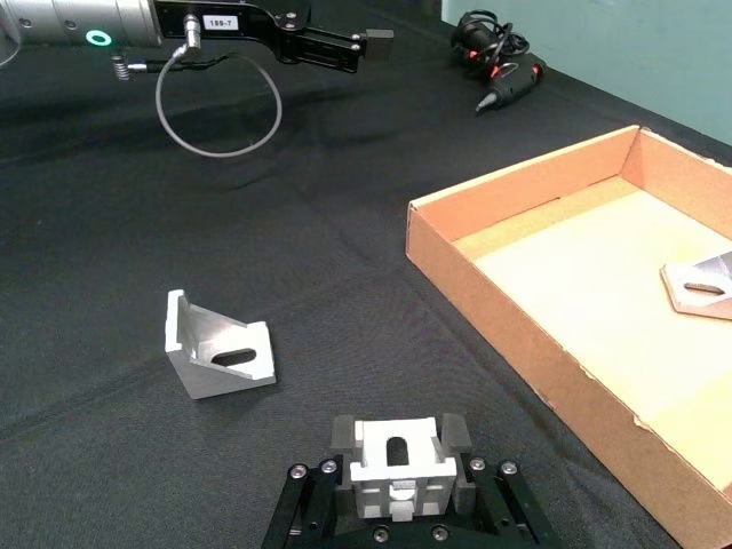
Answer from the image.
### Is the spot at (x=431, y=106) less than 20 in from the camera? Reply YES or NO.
YES.

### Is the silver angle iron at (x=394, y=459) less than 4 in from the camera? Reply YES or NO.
NO.

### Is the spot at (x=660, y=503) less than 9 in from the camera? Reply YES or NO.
YES.

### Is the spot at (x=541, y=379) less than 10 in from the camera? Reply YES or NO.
YES.

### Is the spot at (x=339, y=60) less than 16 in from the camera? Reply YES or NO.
YES.

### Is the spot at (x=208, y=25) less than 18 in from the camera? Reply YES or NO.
YES.

